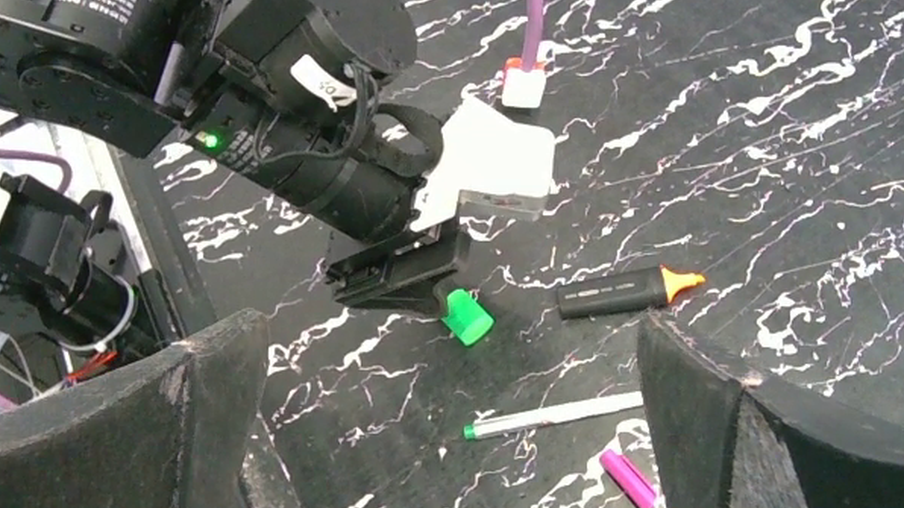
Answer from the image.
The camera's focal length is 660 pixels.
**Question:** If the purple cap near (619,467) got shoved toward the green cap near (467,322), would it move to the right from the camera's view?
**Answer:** No.

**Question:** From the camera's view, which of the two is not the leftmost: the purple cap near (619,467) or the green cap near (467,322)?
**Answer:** The purple cap.

